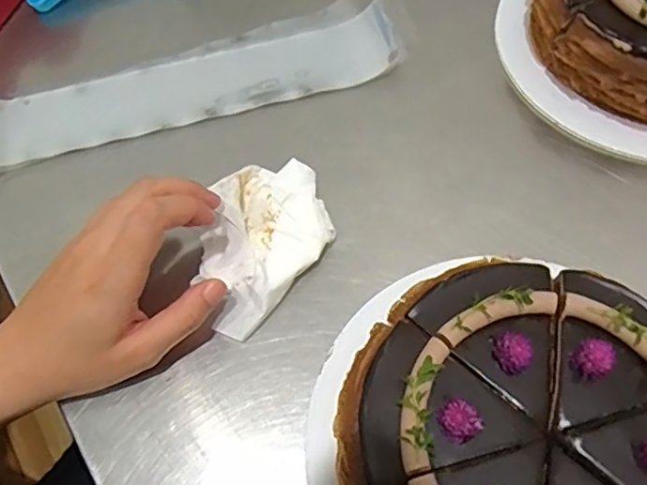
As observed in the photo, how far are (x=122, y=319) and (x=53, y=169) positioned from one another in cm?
16.6

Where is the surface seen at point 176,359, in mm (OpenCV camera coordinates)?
(-85, 67, 335)

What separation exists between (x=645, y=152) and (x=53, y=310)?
1.206ft

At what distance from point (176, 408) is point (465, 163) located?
0.234 m

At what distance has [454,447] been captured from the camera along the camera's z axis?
0.851 feet

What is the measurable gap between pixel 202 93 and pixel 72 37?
0.144 meters

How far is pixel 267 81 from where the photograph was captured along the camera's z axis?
0.423 metres

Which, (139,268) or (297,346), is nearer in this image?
(139,268)

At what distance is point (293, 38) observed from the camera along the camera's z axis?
439mm

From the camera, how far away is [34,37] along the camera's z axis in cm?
47.0

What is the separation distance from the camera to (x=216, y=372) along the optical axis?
13.06 inches

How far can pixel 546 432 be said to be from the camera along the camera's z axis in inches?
10.36

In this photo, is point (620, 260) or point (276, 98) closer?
point (620, 260)

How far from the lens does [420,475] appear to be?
0.816ft

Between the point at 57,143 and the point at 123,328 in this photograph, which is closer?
the point at 123,328

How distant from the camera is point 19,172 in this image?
15.73 inches

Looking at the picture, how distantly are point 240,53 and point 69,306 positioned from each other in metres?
0.233

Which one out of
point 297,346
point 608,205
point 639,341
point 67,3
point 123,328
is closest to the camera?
point 639,341

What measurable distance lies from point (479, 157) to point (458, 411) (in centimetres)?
19.0

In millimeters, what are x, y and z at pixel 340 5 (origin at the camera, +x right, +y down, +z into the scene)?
(12, -181, 447)

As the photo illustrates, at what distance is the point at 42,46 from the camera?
0.470m

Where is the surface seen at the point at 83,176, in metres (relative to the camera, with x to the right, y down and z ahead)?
(-0.166, -0.045, 0.400)

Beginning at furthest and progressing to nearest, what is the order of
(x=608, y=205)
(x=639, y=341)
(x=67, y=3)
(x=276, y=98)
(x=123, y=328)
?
(x=67, y=3), (x=276, y=98), (x=608, y=205), (x=123, y=328), (x=639, y=341)
